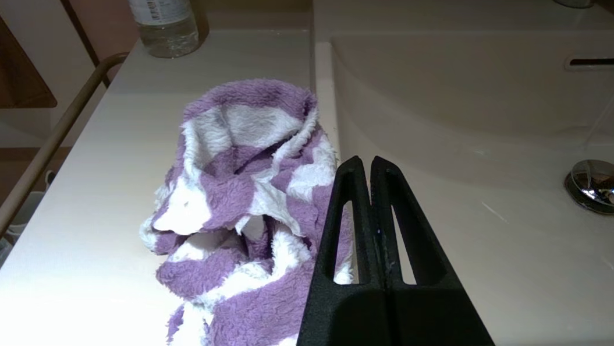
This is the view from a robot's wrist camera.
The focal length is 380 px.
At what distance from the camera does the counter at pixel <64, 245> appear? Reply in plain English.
Depth: 288 mm.
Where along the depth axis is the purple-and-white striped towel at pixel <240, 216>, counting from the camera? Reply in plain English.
173 mm.
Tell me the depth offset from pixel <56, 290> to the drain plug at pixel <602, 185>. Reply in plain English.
By about 87 mm.
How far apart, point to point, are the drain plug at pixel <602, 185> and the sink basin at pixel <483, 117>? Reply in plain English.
approx 138 mm
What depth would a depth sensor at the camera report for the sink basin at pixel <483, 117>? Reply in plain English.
Depth: 426 mm.
